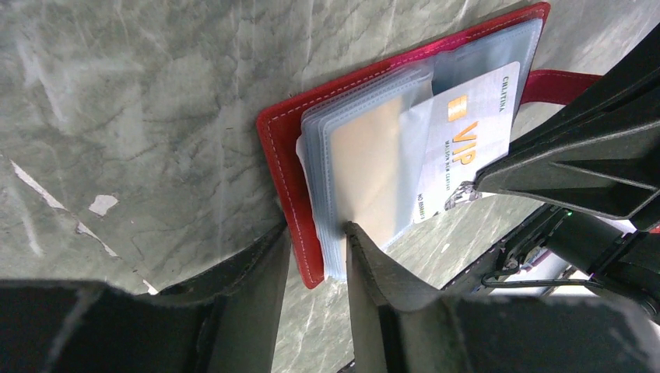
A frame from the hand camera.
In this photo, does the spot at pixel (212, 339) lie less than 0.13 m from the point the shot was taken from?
Yes
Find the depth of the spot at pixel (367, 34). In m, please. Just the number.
0.121
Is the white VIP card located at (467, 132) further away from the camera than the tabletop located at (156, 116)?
Yes
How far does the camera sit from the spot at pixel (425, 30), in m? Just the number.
0.135
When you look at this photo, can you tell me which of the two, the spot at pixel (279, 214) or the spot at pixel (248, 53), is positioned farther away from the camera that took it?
spot at pixel (279, 214)
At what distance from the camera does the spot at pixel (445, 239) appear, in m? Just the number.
0.267
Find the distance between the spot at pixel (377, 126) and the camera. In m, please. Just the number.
0.127
